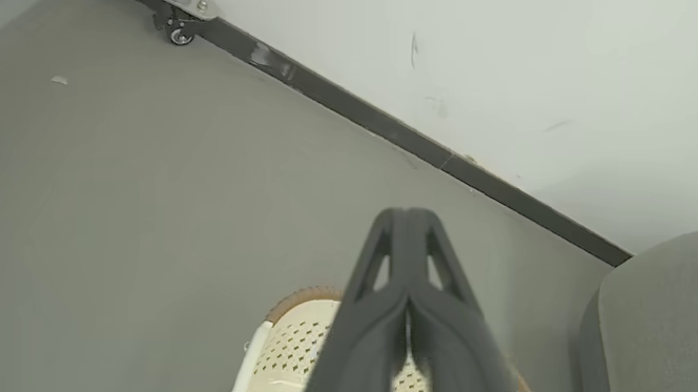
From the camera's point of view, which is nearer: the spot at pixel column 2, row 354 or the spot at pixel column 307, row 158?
The nearer one is the spot at pixel column 2, row 354.
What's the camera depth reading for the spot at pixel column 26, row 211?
It's about 22.9 in away.
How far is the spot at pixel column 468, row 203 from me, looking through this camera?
About 36.5 in from the camera.
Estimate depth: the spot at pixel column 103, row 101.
27.8 in.
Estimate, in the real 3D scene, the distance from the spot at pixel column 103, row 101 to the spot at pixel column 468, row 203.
The distance is about 23.5 in.
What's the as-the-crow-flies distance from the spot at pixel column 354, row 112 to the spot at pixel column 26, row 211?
About 19.9 in, straight-line.
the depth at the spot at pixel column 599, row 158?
Approximately 33.9 in.
